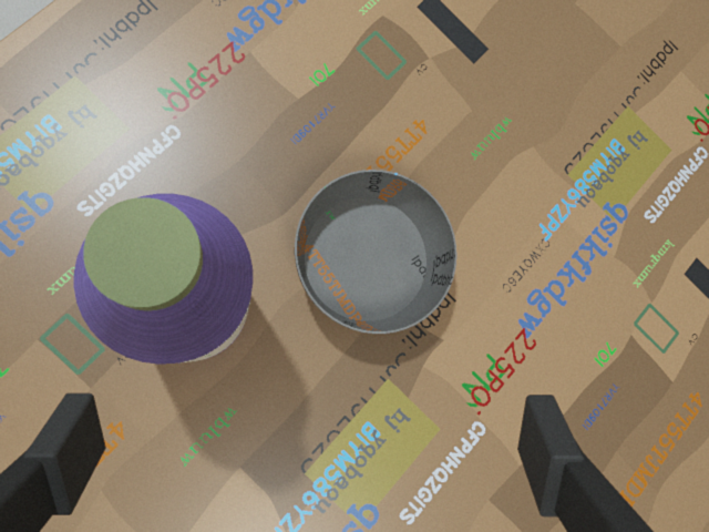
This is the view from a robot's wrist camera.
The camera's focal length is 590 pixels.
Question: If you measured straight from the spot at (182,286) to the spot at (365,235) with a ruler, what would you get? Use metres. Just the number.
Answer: 0.191

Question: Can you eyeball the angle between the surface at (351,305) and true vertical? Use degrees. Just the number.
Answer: 90

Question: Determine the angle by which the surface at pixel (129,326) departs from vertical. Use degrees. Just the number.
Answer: 27

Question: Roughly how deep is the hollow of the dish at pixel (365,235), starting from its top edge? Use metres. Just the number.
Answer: 0.029

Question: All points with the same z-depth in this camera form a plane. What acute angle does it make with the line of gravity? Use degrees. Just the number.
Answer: 76

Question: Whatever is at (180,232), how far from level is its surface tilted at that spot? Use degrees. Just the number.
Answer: 0

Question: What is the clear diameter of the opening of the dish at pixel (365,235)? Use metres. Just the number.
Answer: 0.086

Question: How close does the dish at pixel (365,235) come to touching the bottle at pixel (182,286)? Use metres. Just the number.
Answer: 0.026

